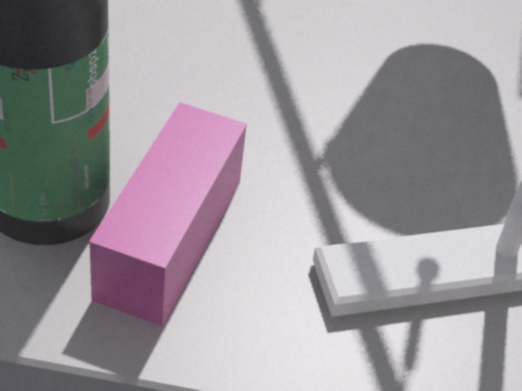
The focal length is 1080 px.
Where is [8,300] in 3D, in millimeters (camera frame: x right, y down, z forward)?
(-100, 41, 429)

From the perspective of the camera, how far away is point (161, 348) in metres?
0.42

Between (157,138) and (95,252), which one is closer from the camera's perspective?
(95,252)

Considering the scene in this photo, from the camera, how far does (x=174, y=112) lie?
0.46 meters

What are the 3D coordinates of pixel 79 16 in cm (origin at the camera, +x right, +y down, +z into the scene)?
(-6.3, -6.2, 37.4)

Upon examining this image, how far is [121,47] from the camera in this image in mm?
540

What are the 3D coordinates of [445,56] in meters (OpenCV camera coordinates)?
(0.095, -0.072, 0.560)

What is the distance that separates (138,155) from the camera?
0.49 meters

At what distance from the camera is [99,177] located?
0.44 metres

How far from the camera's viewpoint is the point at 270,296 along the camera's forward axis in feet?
1.45

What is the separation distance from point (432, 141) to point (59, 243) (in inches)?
7.22

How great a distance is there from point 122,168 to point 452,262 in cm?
15.1

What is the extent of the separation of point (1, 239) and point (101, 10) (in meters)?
0.12

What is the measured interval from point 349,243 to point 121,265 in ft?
0.35

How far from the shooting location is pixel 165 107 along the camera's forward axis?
1.686 ft

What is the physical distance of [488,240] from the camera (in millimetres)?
458

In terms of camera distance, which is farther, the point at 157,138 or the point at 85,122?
the point at 157,138

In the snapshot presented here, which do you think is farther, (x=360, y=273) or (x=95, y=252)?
(x=360, y=273)

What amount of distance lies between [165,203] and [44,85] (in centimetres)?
6.9

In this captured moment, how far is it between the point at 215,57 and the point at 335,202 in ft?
0.36

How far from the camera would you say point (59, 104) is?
39.5 cm
